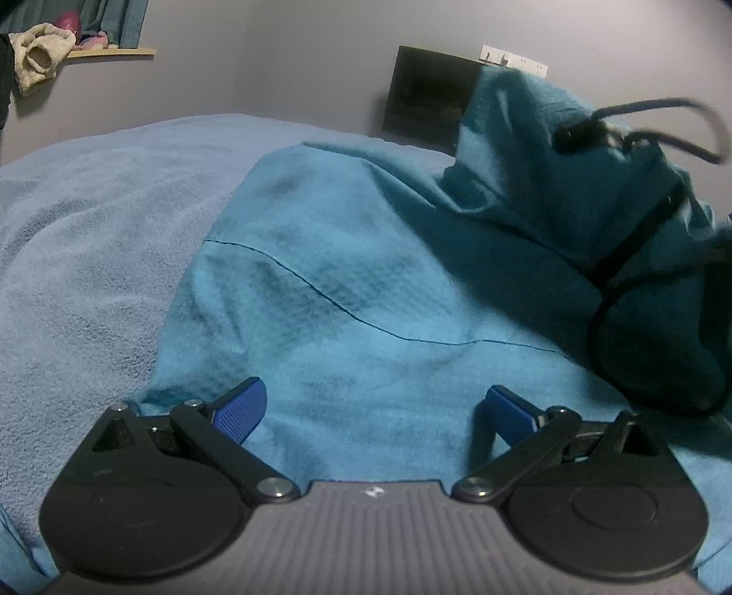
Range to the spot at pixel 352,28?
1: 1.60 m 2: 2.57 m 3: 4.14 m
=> 1: 1.60 m
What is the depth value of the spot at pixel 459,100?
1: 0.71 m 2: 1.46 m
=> 2: 1.46 m
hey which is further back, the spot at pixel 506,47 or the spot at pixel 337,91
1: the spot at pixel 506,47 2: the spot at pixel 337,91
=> 2: the spot at pixel 337,91
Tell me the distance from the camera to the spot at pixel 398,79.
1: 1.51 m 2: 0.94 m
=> 1: 1.51 m
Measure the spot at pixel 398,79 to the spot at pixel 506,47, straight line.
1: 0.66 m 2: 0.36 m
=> 1: 0.66 m
